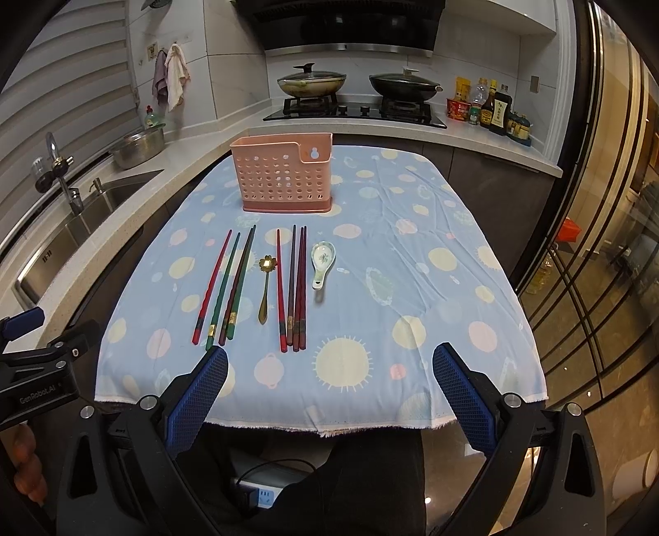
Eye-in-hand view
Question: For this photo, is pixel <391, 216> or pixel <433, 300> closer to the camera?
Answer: pixel <433, 300>

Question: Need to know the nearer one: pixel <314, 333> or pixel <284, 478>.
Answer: pixel <314, 333>

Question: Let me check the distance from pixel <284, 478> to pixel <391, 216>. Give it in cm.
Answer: 54.6 centimetres

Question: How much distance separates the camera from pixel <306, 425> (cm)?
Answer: 24.6 centimetres

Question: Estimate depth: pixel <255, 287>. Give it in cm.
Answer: 35.9 centimetres

